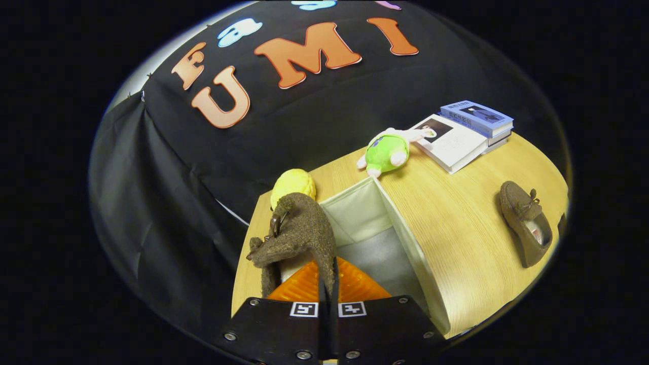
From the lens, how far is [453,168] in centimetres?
34.6

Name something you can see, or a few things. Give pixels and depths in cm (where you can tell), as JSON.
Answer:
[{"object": "open storage box", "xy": [400, 228]}, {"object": "table", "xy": [456, 203], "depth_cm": 29.1}, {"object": "brown plush toy", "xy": [297, 228]}]

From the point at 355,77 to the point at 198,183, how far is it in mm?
980

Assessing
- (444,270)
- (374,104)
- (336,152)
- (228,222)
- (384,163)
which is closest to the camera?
(444,270)

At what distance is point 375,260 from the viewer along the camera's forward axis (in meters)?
0.291

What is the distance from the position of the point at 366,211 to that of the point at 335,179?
1.060 ft

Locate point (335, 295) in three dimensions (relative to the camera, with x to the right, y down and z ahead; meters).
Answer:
(0.004, 0.074, 0.082)

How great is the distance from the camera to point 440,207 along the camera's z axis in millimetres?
309

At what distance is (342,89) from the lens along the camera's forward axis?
546mm

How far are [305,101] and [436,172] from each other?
0.554 metres

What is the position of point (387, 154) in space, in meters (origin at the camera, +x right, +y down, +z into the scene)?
(0.149, -0.101, 0.399)

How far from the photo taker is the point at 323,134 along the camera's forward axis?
0.675 meters

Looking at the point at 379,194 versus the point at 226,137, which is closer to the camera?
the point at 379,194

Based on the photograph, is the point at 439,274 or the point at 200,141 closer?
the point at 439,274

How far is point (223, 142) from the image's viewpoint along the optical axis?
0.658 meters

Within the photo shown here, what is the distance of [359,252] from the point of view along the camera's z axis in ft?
1.059

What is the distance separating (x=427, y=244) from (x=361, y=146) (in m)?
0.575

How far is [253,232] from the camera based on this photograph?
0.560m
